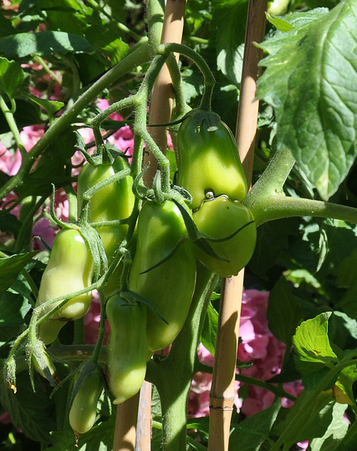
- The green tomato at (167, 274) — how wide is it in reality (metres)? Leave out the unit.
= 0.036
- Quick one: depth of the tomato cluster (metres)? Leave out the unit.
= 0.467
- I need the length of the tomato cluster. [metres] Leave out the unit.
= 0.188
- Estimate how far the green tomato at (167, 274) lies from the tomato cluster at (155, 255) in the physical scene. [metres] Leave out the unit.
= 0.012
